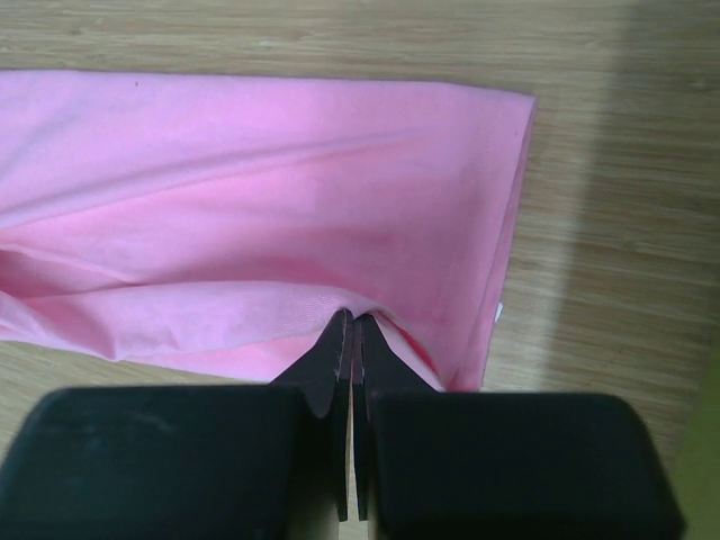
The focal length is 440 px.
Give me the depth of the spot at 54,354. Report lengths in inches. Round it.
14 in or so.
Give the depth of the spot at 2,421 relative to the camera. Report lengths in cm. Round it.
Around 37 cm.
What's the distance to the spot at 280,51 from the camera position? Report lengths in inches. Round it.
Roughly 10 in.
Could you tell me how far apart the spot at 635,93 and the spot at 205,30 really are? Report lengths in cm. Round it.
My estimate is 24 cm.
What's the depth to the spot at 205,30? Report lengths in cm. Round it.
The depth is 26 cm.
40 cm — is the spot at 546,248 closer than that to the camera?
yes
